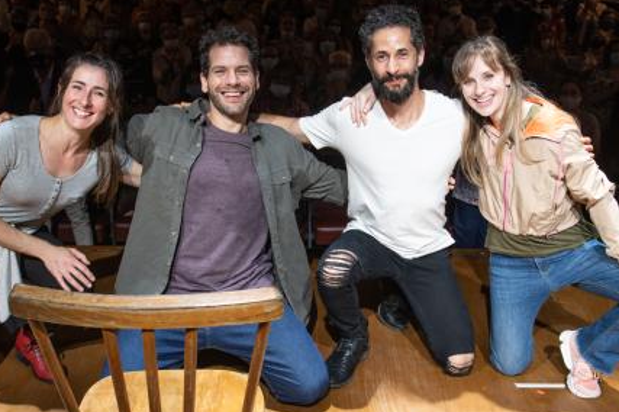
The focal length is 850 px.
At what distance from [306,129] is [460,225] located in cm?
113

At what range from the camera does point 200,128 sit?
2593 mm

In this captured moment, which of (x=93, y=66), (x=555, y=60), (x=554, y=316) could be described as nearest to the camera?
(x=93, y=66)

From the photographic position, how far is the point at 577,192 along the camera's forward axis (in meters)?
2.55

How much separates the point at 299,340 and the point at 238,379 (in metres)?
0.62

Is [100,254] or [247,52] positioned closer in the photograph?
[247,52]

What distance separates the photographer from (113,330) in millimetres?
1494

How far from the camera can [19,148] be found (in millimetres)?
2535

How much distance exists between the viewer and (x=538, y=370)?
2803 mm

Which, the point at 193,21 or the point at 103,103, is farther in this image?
the point at 193,21

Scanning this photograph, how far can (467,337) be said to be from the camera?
276cm

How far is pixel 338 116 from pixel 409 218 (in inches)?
15.9

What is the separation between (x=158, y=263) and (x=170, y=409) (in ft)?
2.57

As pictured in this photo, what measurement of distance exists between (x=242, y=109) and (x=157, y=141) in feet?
0.89

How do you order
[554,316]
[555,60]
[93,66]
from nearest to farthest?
1. [93,66]
2. [554,316]
3. [555,60]

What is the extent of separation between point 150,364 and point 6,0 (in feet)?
29.7

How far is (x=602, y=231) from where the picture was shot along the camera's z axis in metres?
2.54

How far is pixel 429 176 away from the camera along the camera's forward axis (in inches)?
108

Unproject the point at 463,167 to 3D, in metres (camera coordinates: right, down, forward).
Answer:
(0.50, -0.12, 2.75)

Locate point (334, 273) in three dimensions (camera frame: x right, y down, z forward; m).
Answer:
(0.08, 0.22, 2.71)

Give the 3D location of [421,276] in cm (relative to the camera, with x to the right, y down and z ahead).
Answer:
(37, 24, 282)

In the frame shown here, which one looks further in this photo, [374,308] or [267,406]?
[374,308]

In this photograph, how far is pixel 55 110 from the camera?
2.64 m
